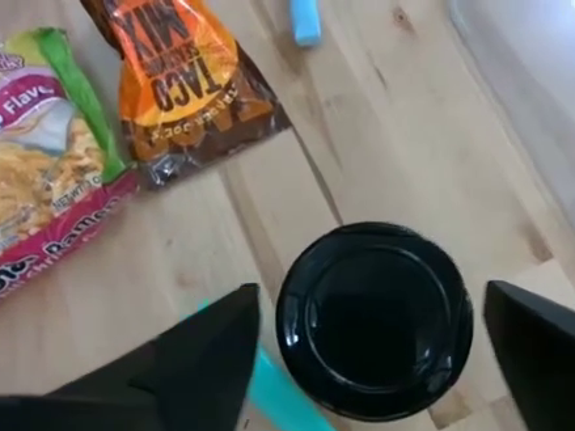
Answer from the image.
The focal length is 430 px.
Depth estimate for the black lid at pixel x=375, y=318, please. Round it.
9 cm
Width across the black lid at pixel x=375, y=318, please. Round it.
4 cm
